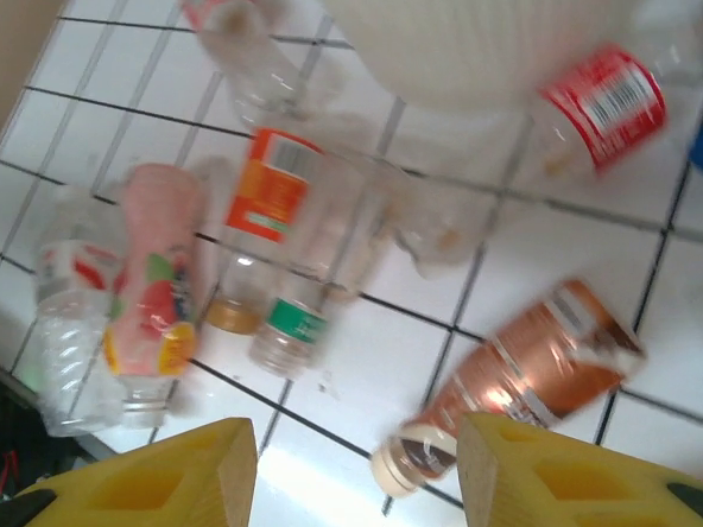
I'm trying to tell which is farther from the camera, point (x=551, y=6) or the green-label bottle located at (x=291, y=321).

The green-label bottle located at (x=291, y=321).

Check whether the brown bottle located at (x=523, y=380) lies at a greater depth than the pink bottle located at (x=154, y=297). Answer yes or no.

No.

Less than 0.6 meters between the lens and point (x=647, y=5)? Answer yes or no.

Yes.

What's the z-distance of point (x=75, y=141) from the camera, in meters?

~0.519 meters.

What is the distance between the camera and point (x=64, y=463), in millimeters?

~401 millimeters.

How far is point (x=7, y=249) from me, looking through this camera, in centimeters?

~51.8 centimeters.

